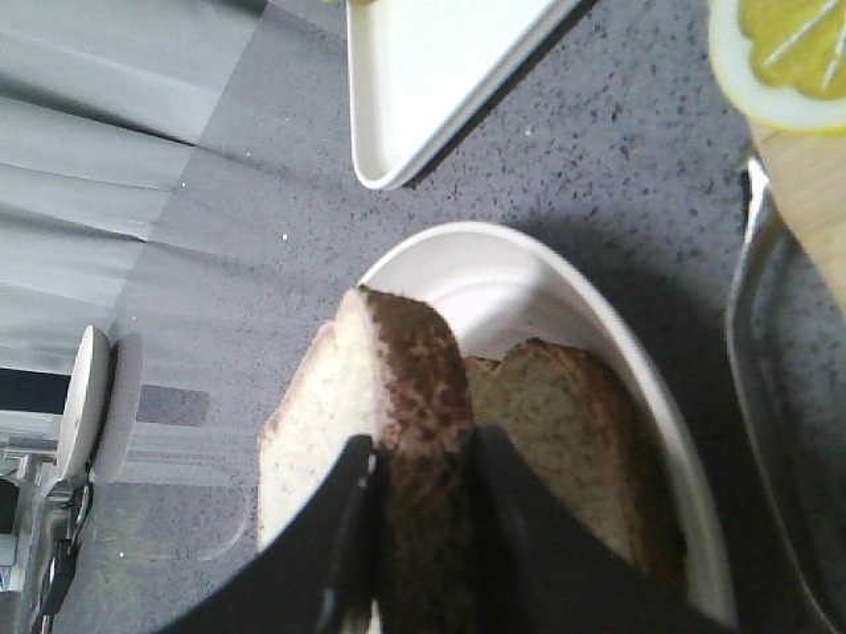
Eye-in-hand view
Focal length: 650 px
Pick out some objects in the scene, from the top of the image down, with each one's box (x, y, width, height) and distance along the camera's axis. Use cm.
- white tray: [346, 0, 232, 189]; 29.2 cm
- lemon half: [709, 0, 137, 132]; 12.4 cm
- wooden cutting board: [751, 124, 95, 190]; 12.0 cm
- metal spoon: [726, 155, 120, 479]; 12.9 cm
- white plate: [361, 222, 375, 403]; 19.5 cm

